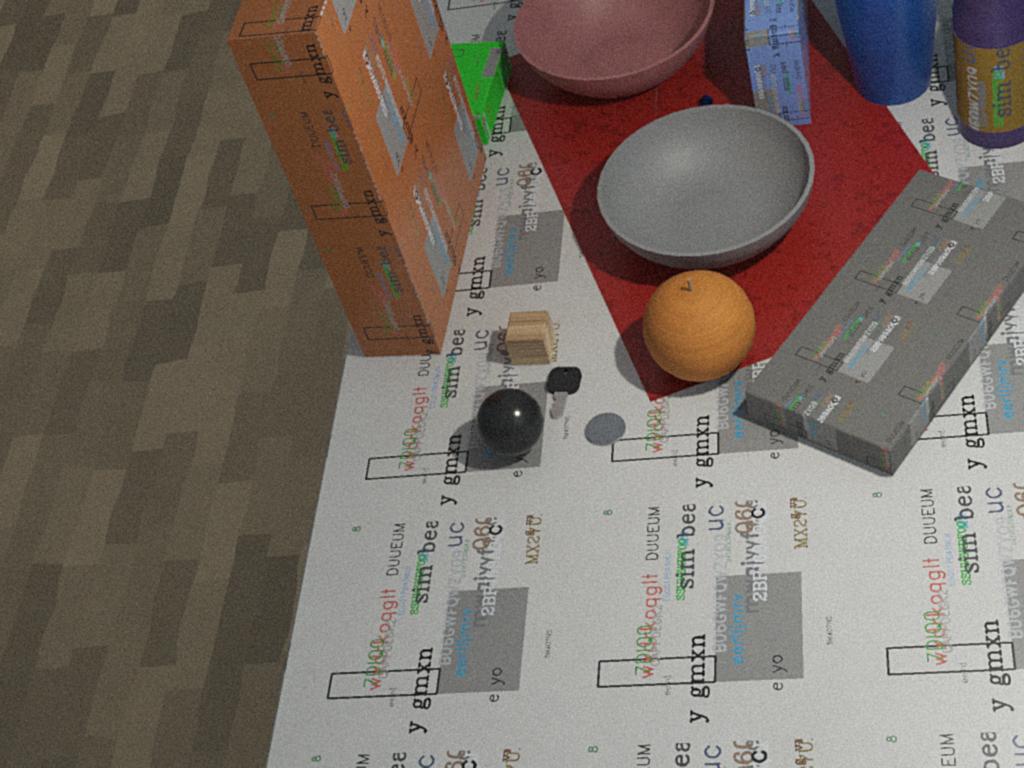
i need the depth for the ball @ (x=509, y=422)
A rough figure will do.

1.08 meters

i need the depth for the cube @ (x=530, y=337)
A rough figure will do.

1.14 meters

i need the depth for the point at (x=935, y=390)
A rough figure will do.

1.04 meters

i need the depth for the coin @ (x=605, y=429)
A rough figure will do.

1.11 meters

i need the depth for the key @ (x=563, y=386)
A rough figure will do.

1.14 meters

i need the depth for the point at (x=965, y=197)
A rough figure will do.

1.13 meters

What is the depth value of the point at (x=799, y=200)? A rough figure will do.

1.14 meters

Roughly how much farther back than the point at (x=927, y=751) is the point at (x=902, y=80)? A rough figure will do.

0.30 meters

